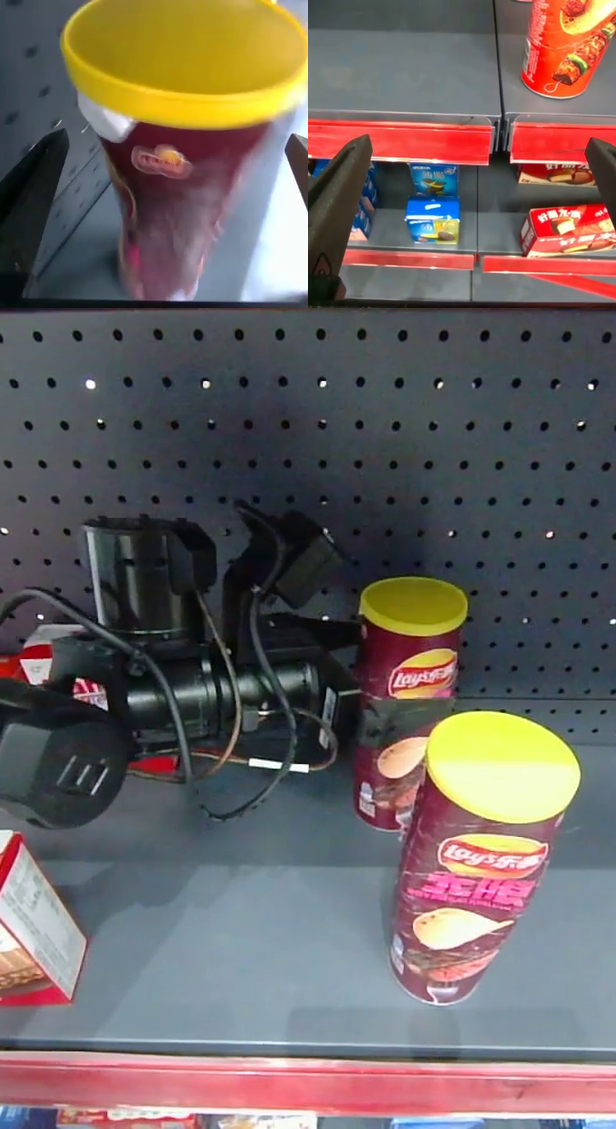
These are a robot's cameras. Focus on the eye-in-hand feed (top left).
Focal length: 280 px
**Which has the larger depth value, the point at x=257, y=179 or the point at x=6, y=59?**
The point at x=257, y=179.

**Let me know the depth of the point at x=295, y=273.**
24.6 cm.

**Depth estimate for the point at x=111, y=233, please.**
25.7 cm.

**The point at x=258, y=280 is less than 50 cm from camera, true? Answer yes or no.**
Yes.

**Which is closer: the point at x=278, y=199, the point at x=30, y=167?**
The point at x=30, y=167.

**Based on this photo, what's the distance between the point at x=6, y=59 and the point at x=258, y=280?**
24.5 cm.

